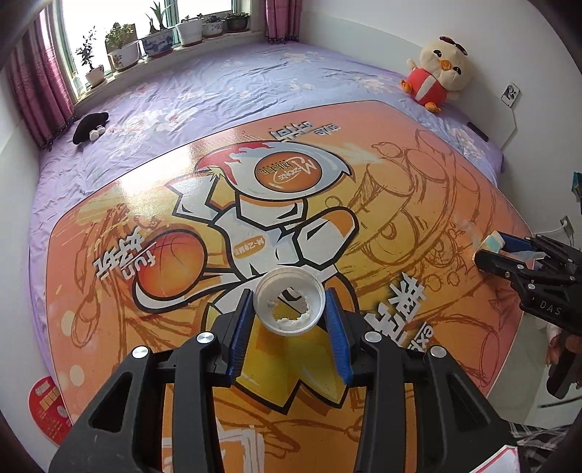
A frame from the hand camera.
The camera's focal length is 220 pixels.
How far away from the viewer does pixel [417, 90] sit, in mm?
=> 855 mm
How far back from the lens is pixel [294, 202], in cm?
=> 18.0 cm
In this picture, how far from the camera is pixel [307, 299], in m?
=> 0.124 m
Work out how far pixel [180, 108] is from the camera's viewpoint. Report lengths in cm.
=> 75.8 cm
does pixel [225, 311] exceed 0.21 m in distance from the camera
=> no
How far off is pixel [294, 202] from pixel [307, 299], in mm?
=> 85 mm
